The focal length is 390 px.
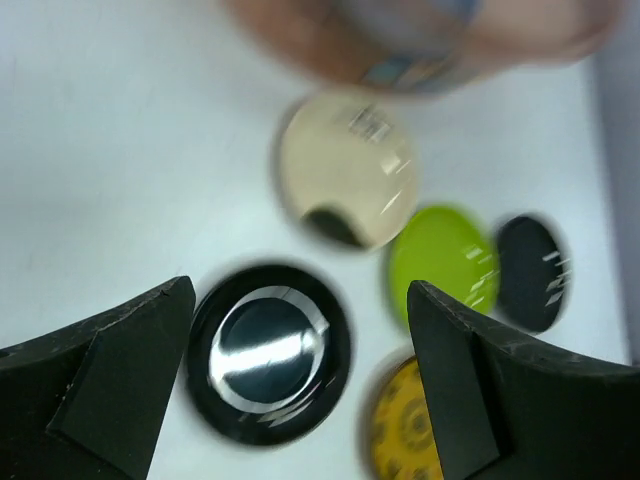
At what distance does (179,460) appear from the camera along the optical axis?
0.29 meters

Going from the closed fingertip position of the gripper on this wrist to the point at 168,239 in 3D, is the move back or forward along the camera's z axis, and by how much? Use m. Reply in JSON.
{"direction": "forward", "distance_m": 0.150}

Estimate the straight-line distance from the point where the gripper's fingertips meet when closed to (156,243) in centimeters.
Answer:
18.5

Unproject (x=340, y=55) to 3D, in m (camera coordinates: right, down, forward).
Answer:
(0.023, -0.155, 0.321)

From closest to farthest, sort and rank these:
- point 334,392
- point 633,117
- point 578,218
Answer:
point 334,392
point 578,218
point 633,117

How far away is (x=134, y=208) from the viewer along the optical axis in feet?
0.95

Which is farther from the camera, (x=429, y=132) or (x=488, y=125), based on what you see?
(x=488, y=125)

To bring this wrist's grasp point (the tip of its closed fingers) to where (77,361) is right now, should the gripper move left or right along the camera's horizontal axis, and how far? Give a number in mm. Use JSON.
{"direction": "left", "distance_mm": 43}

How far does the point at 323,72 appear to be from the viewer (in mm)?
356

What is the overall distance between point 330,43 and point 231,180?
13.5 cm

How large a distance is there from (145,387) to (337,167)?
293 millimetres

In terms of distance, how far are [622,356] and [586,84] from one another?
0.43 meters

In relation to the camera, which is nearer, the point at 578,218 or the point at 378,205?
the point at 378,205

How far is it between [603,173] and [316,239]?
0.54 metres

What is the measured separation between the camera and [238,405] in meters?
0.31

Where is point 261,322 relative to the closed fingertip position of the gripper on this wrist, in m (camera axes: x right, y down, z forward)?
(-0.037, 0.049, 0.178)

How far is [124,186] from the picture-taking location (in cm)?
28.7

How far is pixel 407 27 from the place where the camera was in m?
0.26

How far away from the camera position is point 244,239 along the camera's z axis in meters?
0.33

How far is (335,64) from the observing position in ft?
1.11

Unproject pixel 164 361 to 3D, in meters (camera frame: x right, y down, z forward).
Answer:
(-0.047, 0.038, 0.125)

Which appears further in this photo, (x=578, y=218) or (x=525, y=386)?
(x=578, y=218)

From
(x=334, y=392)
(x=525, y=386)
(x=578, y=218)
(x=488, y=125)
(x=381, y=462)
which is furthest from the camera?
(x=578, y=218)

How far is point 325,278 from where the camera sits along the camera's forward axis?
0.36 m

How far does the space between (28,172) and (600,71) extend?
2.651ft

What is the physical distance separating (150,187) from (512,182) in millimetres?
435

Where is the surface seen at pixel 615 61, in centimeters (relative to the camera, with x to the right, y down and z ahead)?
(49.1, -29.5, 62.9)
